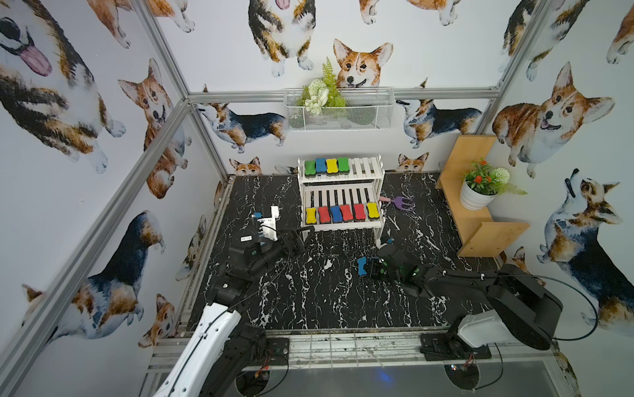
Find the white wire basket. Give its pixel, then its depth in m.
(362, 104), 0.955 m
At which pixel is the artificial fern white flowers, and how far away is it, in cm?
(319, 94), 80.6 cm
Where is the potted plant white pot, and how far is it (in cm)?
(482, 183), 90.1 cm
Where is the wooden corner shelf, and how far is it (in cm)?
(479, 236), 83.1 cm
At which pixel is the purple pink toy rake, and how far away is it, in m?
(400, 201), 1.131 m
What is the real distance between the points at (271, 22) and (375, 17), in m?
0.330
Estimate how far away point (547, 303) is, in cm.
45.9
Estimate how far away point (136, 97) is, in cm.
70.7
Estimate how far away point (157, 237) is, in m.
0.775
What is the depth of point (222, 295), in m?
0.509
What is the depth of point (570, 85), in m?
0.704
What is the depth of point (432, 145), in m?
1.166
